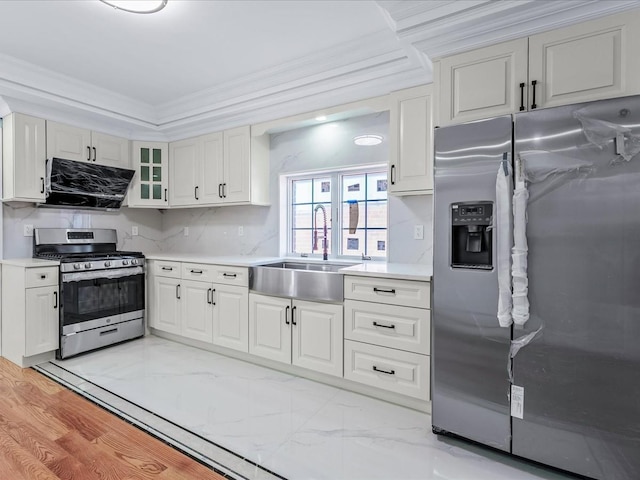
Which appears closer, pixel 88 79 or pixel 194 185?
pixel 88 79

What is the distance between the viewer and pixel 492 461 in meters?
1.78

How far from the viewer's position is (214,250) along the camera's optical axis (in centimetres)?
410

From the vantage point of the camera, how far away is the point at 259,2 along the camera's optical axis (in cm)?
205

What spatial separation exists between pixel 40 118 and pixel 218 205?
174cm

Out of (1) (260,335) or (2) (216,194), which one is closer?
(1) (260,335)

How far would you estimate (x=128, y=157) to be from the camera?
3902 millimetres

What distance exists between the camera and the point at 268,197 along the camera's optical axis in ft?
12.0

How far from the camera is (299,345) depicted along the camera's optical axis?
8.85 feet

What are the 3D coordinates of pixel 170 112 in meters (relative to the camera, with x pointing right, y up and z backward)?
(-1.58, 1.34, -3.67)

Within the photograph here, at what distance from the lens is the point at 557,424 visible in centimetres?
164

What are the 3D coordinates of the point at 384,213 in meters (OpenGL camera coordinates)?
(0.58, 0.24, -3.11)

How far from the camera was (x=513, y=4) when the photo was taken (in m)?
1.68

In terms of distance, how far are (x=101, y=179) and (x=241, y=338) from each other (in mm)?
2254

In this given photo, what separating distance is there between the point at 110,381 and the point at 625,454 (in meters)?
3.13

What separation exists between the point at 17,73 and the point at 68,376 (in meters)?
2.44

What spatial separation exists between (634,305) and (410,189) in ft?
4.65

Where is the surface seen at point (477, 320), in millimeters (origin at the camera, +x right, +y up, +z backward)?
(818, -418, -1809)

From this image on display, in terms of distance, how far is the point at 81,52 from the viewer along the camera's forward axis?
2602 mm

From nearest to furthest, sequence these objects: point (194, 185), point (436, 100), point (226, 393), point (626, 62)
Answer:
1. point (626, 62)
2. point (436, 100)
3. point (226, 393)
4. point (194, 185)

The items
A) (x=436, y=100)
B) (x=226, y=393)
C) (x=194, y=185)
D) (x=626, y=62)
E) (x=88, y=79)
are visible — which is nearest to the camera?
(x=626, y=62)

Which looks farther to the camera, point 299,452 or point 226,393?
point 226,393

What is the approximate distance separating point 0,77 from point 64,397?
8.11 feet
